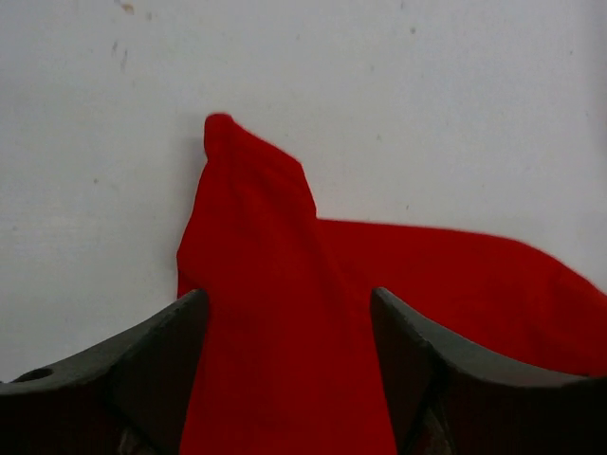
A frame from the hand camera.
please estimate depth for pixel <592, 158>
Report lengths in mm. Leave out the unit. 464
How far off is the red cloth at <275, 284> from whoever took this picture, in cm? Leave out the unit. 26.9
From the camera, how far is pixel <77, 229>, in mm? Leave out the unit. 248
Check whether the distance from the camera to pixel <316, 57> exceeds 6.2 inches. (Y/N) Y
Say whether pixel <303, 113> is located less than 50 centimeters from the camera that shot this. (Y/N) Y
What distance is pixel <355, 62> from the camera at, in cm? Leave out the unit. 34.4
